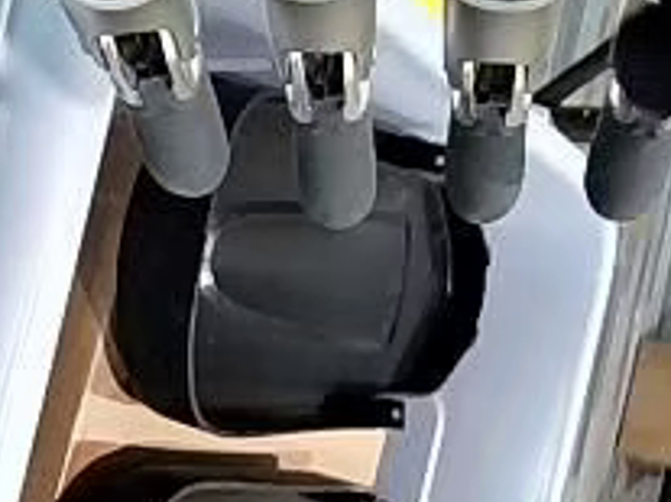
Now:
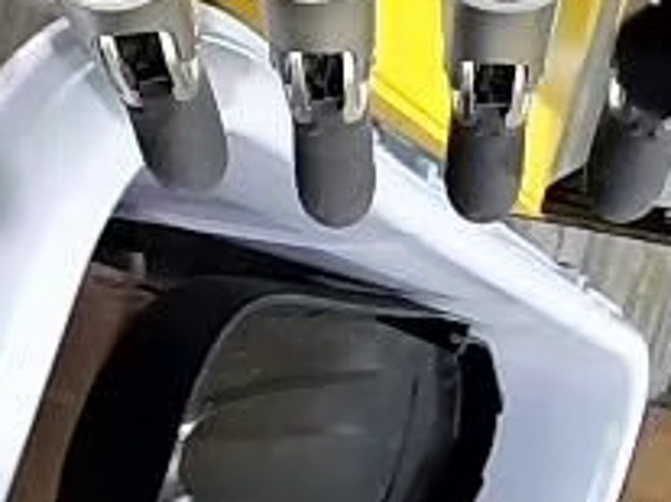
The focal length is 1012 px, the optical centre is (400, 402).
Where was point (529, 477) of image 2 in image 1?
[520, 326]
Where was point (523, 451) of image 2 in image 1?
[512, 303]
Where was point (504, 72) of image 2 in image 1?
on the gripper
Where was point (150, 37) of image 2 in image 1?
on the gripper
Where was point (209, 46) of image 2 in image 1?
out of view
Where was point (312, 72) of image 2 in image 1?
on the gripper
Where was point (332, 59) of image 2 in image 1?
on the gripper
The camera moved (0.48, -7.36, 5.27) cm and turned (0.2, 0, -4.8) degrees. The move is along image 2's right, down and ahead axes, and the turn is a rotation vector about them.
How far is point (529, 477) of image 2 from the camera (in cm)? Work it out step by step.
Match in image 1: (520, 326)
Lens distortion: small
Corrected for the turn = (520, 326) rotated by (-0.2, 0, 4.8) degrees = (526, 340)
Parallax in y = 340 - 477 = -137 px
Pixels from centre = 340 - 402 = -62 px
Depth = (focal length * move down - pixels from centre * move ahead) / parallax = (1012 * (-7.36) - (-62) * 5.27) / (-137) = (-7448.32 - (-326.74)) / (-137) = -7121.58 / (-137) = 52.0 cm
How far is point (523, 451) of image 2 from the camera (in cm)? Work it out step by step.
Match in image 1: (512, 303)
Lens distortion: small
Corrected for the turn = (512, 303) rotated by (-0.2, 0, 4.8) degrees = (520, 316)
Parallax in y = 316 - 451 = -135 px
Pixels from centre = 316 - 402 = -86 px
Depth = (focal length * move down - pixels from centre * move ahead) / parallax = (1012 * (-7.36) - (-86) * 5.27) / (-135) = (-7448.32 - (-453.22)) / (-135) = -6995.1 / (-135) = 51.8 cm
